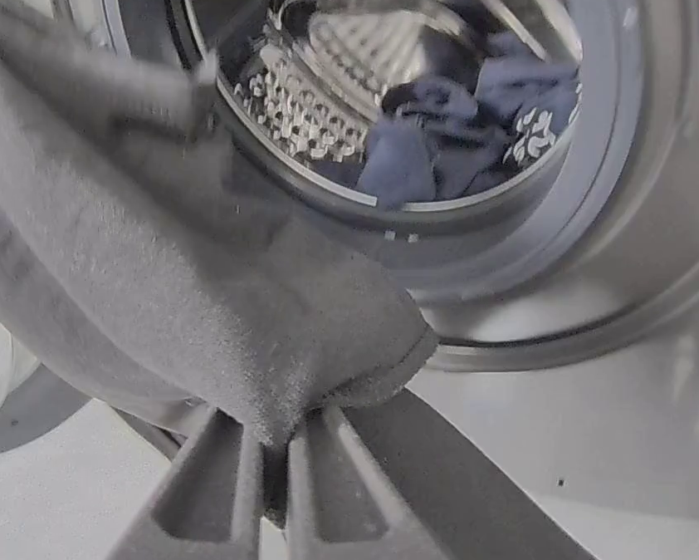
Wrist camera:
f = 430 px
<question>I need to know which of the drum at pixel (399, 60) and the spot at pixel (555, 90) is farther from the camera. Answer in a sentence.</question>
<answer>The drum at pixel (399, 60) is more distant.</answer>
<question>Distance of the spot at pixel (17, 490) from the lens? Roughly is fine. Tell me briefly.</question>
<answer>15 inches, roughly.</answer>
<question>Can you see whether the spot at pixel (608, 241) or the spot at pixel (81, 407) is farther from the camera? Tell me briefly.</question>
<answer>the spot at pixel (81, 407)</answer>
